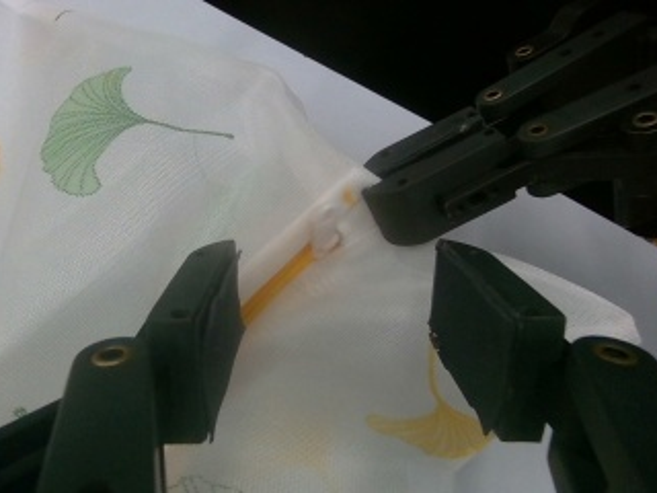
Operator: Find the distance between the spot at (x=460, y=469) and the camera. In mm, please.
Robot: approx. 171 mm
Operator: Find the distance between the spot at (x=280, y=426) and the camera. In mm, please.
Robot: approx. 138 mm
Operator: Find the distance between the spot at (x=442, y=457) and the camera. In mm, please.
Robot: approx. 165 mm
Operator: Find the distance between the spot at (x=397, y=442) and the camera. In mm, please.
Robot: approx. 154 mm
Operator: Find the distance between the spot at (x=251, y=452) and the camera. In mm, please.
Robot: approx. 142 mm
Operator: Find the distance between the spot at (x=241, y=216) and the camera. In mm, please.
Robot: approx. 138 mm
